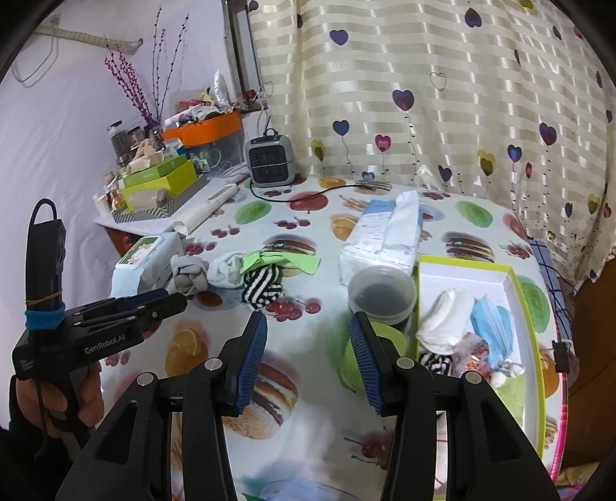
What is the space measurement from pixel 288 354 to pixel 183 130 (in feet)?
2.539

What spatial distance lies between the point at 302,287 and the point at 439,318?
0.591 feet

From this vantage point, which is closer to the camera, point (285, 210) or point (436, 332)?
point (436, 332)

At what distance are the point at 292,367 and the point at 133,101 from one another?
1.155 metres

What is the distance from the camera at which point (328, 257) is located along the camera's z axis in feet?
1.173

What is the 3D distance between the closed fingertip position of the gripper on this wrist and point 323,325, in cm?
14.7

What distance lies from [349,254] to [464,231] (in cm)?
26.4

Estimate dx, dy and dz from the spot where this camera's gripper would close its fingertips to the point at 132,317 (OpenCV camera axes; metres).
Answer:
(-0.124, 0.005, 0.002)

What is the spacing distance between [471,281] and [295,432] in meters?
0.290

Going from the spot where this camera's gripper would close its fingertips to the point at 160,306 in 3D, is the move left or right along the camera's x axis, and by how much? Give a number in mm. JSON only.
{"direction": "left", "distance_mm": 125}

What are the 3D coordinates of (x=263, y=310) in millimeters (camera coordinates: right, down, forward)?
(-54, 67, 294)

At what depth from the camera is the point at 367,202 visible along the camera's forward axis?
483 millimetres

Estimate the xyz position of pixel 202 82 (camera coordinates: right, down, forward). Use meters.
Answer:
(-0.409, -0.693, 0.673)

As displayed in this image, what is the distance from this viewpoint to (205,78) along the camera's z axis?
658mm

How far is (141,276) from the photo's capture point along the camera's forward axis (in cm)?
29.5

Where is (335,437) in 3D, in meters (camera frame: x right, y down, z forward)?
(0.026, 0.162, 0.169)

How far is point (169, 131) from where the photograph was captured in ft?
2.171

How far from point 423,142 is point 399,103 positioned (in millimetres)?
128

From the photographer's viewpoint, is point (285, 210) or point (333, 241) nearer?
point (333, 241)

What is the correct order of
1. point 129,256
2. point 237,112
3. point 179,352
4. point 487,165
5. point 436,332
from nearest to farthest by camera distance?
point 436,332 → point 179,352 → point 129,256 → point 487,165 → point 237,112

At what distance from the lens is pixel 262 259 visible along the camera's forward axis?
298mm

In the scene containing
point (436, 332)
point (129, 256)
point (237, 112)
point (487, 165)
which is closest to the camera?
point (436, 332)

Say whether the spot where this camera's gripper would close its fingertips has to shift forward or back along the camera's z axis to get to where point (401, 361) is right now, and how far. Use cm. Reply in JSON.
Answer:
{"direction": "back", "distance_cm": 5.2}

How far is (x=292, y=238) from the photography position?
407 millimetres

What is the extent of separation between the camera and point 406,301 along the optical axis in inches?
8.17

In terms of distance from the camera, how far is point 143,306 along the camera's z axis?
0.512ft
